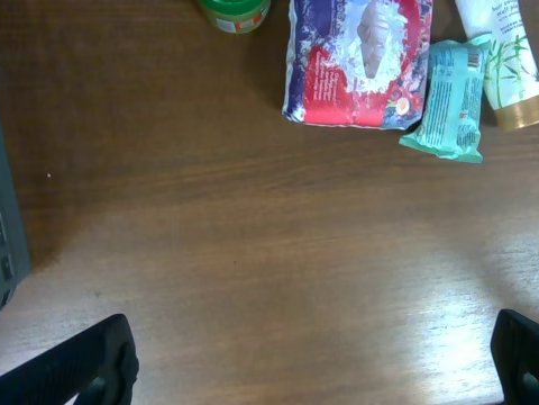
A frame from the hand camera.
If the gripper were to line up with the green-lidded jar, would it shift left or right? left
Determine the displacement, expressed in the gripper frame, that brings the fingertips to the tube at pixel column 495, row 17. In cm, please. right: 17.3 centimeters; up: 8.0 centimeters; forward: 32.2 centimeters
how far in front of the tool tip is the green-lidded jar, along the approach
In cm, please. around 25.9 centimeters
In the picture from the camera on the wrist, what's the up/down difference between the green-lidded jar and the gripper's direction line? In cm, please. up: 7.9 centimeters
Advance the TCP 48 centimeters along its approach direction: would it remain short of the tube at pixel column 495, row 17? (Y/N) N
